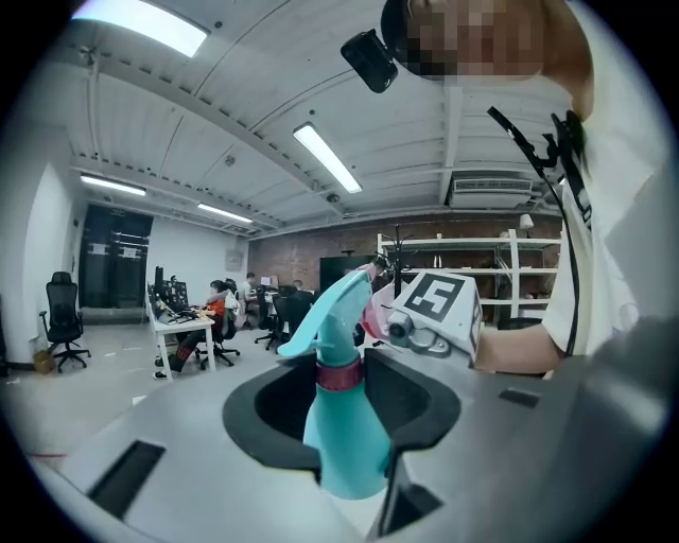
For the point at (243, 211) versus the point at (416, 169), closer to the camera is the point at (416, 169).
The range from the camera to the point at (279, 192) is 2.82m.
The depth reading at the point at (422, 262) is 2.52m.
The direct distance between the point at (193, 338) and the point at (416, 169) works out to 3.74m.
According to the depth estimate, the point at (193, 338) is 1.47m from the camera.
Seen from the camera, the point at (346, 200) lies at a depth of 3.09m.
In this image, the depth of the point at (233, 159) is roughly 1.77m.
